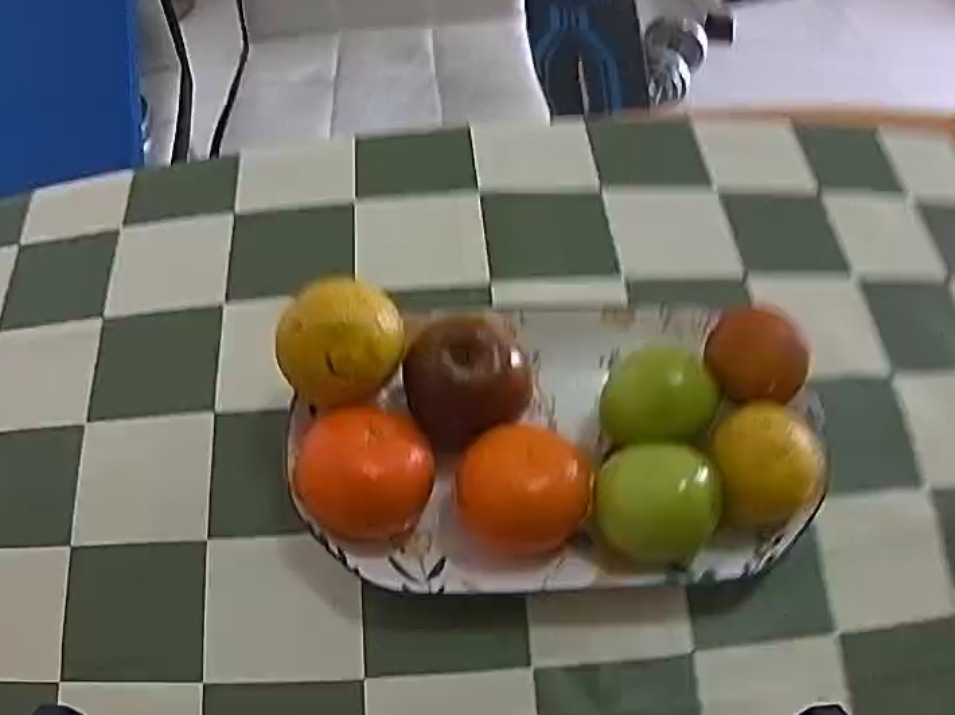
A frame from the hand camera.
### Compared with the red apple, which side is the reddish fruit at pixel 756,352 on in the image, left or right?
right

### Is the reddish fruit at pixel 756,352 found to the left or right of the oval patterned plate at pixel 431,575 in this wrist-cam image?
right

### The oval patterned plate at pixel 431,575 won't move. To reach it, does the red apple go up or down in the image?
down

### Considering only the image's vertical axis, to reach the reddish fruit at pixel 756,352, which way does the oval patterned plate at pixel 431,575 need to move?
up

### Is the red apple over 3 centimetres wide? (Y/N)
Y

